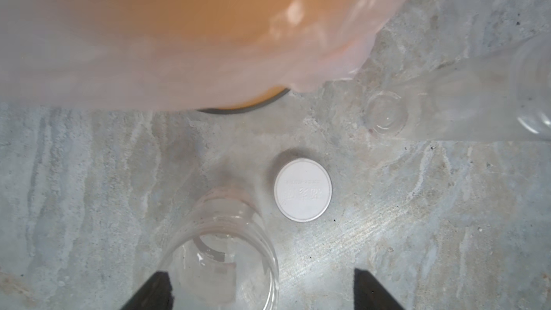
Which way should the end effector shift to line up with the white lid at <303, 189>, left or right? From what I can see, right.
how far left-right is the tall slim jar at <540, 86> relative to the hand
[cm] It's 13.7cm to the right.
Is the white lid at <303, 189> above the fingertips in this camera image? Yes.
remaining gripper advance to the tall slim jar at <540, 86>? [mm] Something like 62mm.
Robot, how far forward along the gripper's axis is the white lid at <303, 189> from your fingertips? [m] 0.159m forward.
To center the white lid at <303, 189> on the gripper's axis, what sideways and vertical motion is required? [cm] You'd move 4.3cm to the right and 8.5cm down.
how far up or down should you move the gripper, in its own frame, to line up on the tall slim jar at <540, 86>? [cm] Go 5.0cm up.
